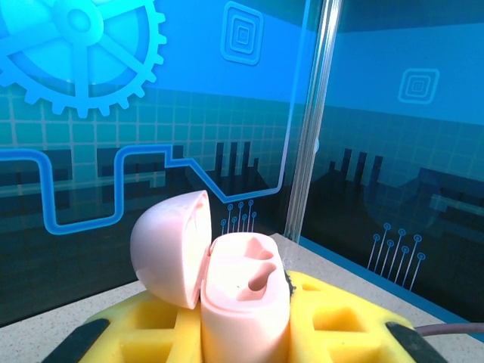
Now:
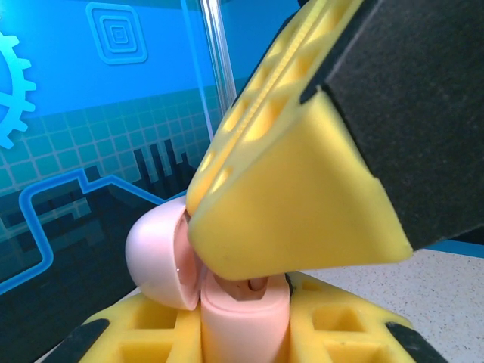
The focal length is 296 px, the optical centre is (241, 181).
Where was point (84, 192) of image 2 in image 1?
[165, 166]
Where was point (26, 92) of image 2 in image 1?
[154, 64]
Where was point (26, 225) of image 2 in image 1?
[112, 179]
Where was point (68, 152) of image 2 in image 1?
[166, 126]
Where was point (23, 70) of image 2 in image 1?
[159, 45]
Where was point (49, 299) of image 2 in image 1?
[106, 251]
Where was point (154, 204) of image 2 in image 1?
[217, 197]
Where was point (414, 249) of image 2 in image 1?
moved
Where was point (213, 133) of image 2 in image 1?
[288, 149]
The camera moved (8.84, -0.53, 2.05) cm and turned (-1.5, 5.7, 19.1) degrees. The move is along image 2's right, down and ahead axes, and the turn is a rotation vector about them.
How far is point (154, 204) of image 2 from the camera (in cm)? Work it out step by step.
In image 1: (217, 197)
Lens distortion: small
Without the rotation = (217, 197) rotated by (1.5, -5.7, -19.1) degrees = (193, 201)
Shift in x = 193 - 154 = 39 px
Pixels from centre = 193 - 241 = -48 px
Depth = (focal length · move right - pixels from centre · move ahead) / shift = (296 · 8.84 - (-48) · 2.05) / 39 = (2616.64 - (-98.4)) / 39 = 2715.04 / 39 = 69.6 cm
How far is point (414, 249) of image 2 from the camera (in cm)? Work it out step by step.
In image 1: it moved, so can't triangulate
Depth ≈ 5.1 cm
